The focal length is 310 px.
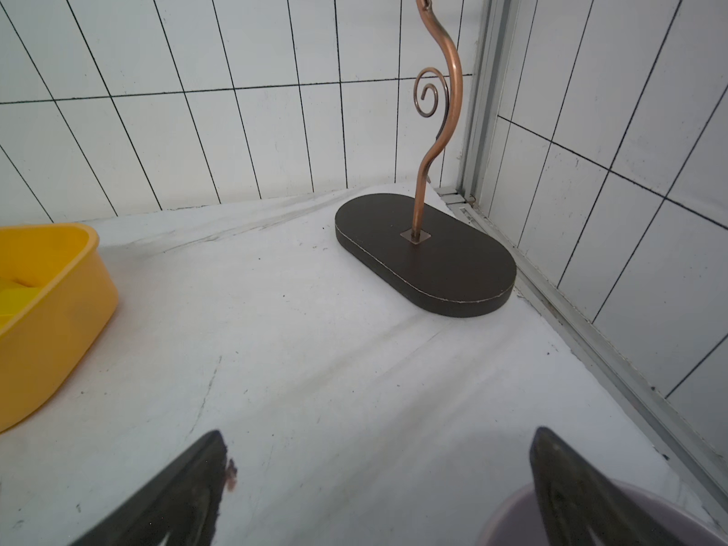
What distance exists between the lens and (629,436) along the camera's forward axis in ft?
0.609

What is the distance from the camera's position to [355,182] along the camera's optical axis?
18.89 inches

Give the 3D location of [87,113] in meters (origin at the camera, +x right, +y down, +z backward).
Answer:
(-0.321, -0.174, -0.367)

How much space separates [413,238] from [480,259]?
0.072 meters

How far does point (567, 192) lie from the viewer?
0.321 metres

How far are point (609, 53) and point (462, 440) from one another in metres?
0.323

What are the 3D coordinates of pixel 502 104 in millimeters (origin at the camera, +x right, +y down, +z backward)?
(191, -216, -413)

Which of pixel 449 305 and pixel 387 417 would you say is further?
pixel 449 305

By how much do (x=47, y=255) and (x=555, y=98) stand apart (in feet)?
1.695

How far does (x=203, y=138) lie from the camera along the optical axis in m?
0.405

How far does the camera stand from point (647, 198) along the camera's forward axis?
242 millimetres

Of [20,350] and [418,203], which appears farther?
[418,203]

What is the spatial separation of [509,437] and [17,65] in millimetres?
565

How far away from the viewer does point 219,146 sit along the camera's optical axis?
413 millimetres

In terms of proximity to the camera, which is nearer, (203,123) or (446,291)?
(446,291)

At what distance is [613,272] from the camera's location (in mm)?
280

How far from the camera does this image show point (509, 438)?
189 millimetres

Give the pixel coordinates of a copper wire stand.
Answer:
[425, 255]
